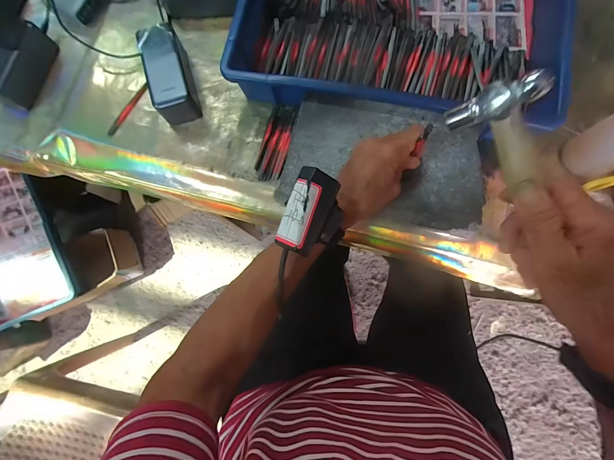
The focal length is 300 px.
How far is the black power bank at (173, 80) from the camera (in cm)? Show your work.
Endpoints: (155, 25), (181, 124)
True size ~ 15.0 cm
Size in the image = sqrt((181 - 155)**2 + (124 - 25)**2) = 102 px
Distance from the camera = focal length * true size / size in the image = 300 * 15.0 / 102 = 44.1 cm
